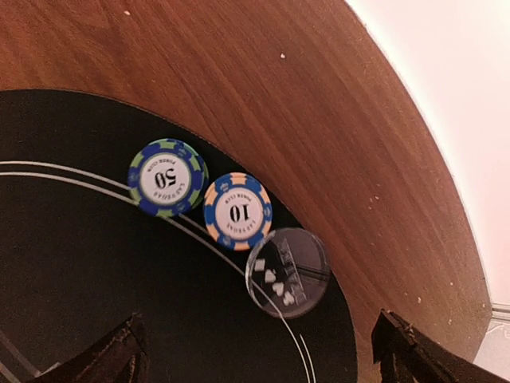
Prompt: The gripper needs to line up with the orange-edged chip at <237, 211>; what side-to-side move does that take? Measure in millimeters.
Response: Left by 13 mm

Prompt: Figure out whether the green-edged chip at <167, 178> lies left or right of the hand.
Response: Left

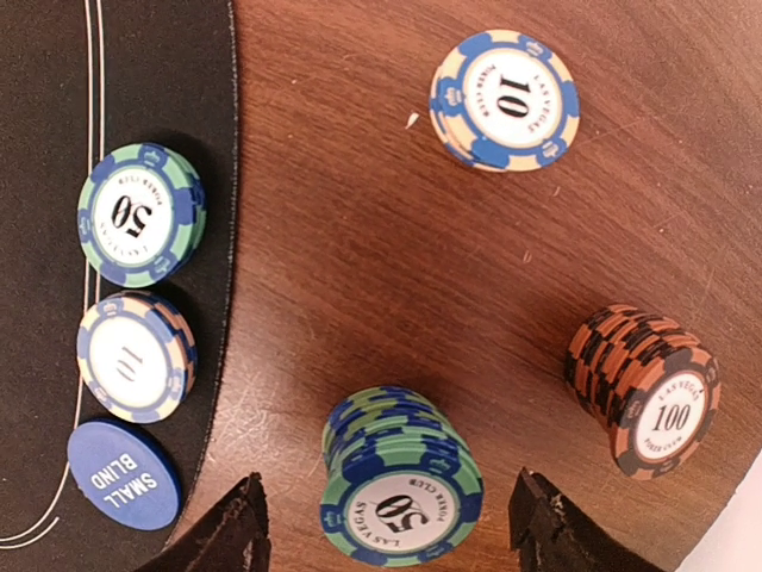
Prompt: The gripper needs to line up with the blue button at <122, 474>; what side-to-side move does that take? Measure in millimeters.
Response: Left by 97 mm

